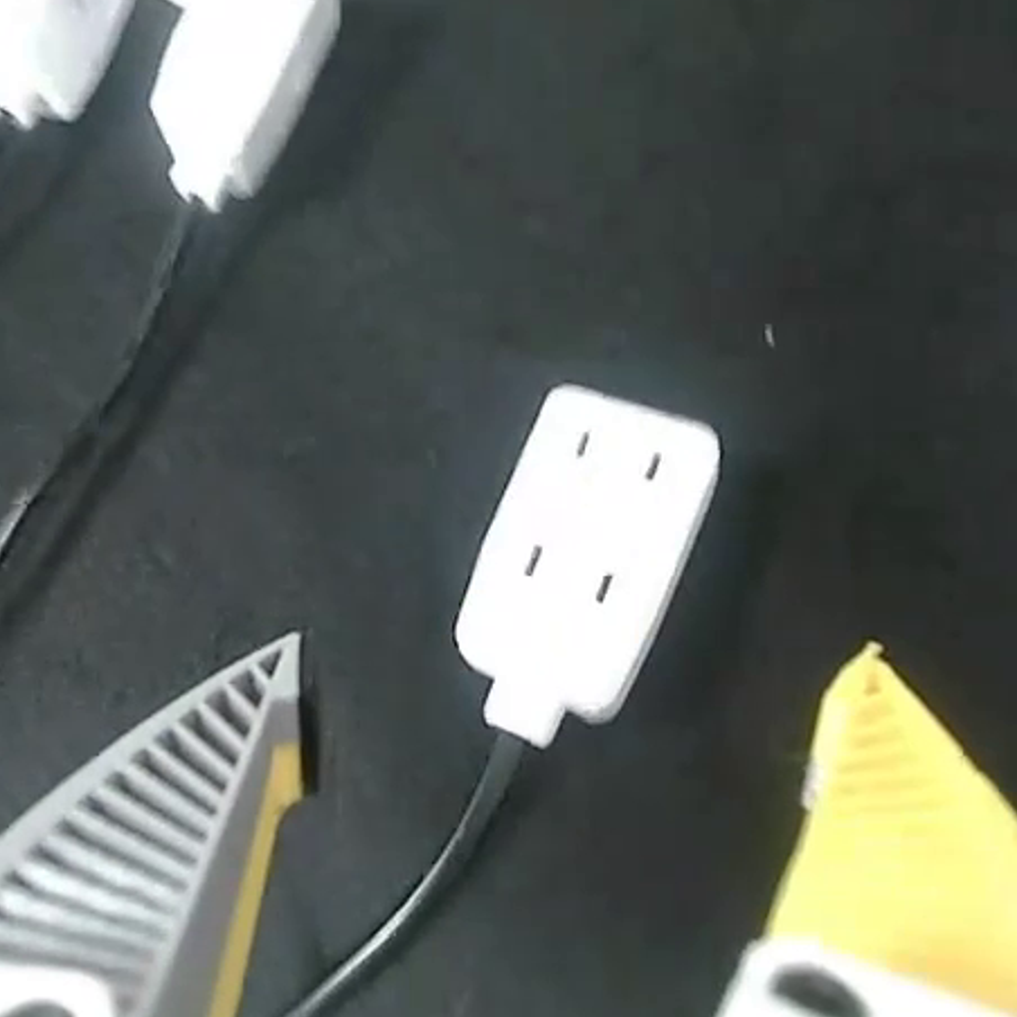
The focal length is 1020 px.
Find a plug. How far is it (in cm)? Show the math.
Pixel: (599, 516)
Edge pixels: (490, 530), (666, 605)
Span in the image = √((666 − 490)² + (605 − 530)²) = 191 px
Actual span ≈ 2.8 cm
Distance = focal length × actual span ÷ span in the image = 1020 × 2.8 ÷ 191 = 15.0 cm
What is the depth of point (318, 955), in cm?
17.3
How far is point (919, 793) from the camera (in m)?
0.094
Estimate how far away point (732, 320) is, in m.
0.178
